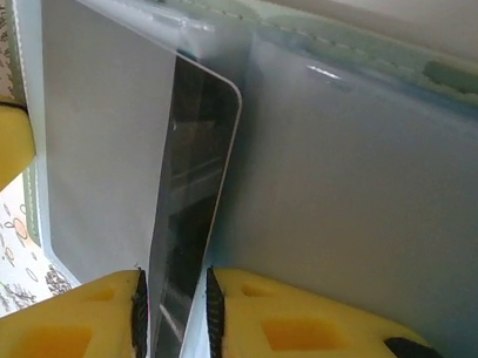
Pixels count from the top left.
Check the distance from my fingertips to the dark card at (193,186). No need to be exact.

2 cm

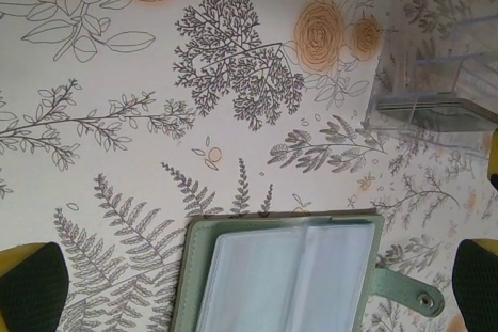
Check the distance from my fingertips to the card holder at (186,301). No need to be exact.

13 cm

